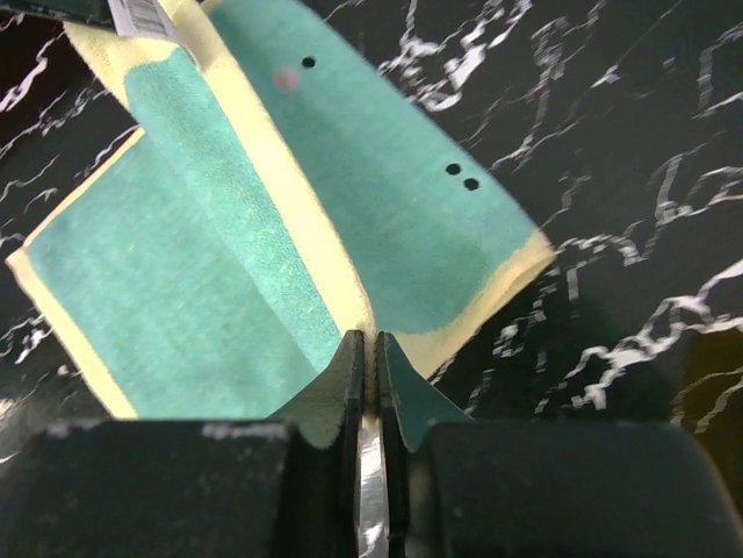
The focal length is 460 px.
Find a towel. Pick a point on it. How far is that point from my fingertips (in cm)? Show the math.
Where the fingertips would meet: pixel (370, 343), depth: about 14.9 cm
Towel: pixel (285, 208), depth: about 17.7 cm
Forward = object depth - fingertip depth = 17.7 - 14.9 = 2.8 cm
Right of the fingertips: about -3.4 cm
Down from the fingertips: about -4.9 cm
Straight-line distance = sqrt(forward^2 + right^2 + down^2) = sqrt(2.8^2 + (-3.4)^2 + (-4.9)^2) = 6.6 cm
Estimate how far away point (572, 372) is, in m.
0.252
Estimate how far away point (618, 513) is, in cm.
3.0
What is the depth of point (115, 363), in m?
0.289
